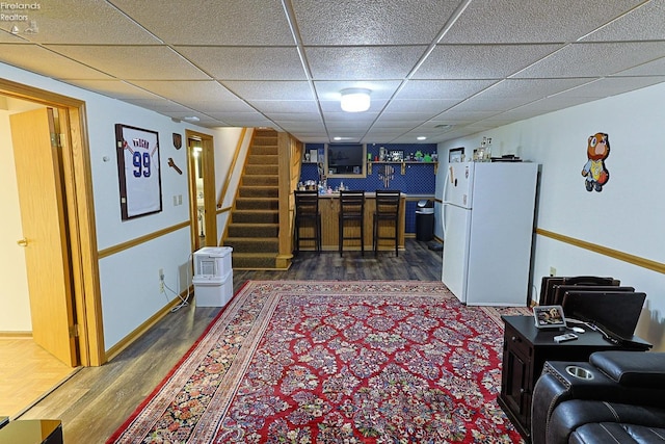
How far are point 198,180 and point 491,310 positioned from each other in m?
5.90

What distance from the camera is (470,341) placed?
3.07 m

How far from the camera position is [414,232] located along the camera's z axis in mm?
8000

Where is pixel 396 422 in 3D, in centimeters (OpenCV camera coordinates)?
(38, 119, 207)

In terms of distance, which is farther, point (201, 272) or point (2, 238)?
point (201, 272)

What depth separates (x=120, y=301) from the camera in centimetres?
298

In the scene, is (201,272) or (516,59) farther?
(201,272)

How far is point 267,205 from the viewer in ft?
20.4

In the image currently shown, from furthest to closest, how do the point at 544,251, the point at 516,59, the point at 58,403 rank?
1. the point at 544,251
2. the point at 58,403
3. the point at 516,59

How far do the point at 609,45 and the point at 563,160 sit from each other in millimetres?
1971

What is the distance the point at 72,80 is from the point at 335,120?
253 cm

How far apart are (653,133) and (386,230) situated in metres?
4.37

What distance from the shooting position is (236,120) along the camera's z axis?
4113mm

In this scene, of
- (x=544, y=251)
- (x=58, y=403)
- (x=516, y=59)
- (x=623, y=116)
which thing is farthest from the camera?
(x=544, y=251)

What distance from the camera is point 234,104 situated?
10.3 ft

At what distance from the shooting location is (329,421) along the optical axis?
207 centimetres

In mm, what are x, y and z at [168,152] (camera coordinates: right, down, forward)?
(-1812, -771, 3869)

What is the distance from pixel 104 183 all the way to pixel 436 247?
5508mm

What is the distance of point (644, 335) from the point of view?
2.50 m

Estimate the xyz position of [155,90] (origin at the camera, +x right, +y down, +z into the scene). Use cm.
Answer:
(-132, -97, 260)

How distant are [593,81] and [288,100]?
2.22 m

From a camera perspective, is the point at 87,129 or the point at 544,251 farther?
the point at 544,251

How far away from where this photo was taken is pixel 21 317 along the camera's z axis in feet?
10.3
